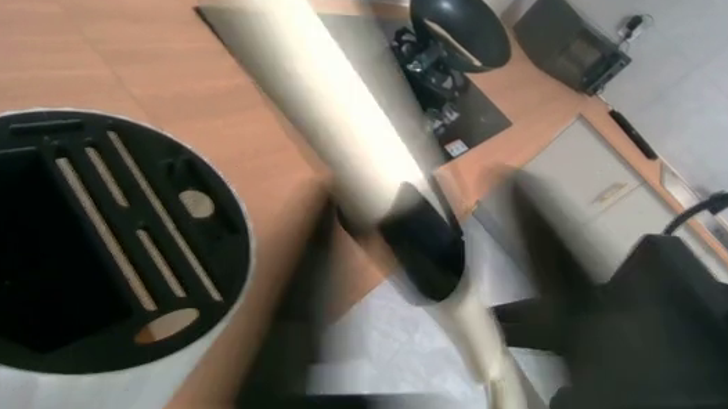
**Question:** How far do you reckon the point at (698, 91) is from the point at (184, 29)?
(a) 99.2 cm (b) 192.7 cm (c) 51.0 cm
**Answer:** b

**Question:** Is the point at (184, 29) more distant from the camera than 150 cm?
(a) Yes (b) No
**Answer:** b

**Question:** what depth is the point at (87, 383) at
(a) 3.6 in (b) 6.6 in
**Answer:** b

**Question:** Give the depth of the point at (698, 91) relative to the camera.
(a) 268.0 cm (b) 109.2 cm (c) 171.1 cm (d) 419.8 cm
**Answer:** c

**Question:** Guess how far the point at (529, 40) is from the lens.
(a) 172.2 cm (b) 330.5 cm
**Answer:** a

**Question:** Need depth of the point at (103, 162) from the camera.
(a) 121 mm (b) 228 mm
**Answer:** b

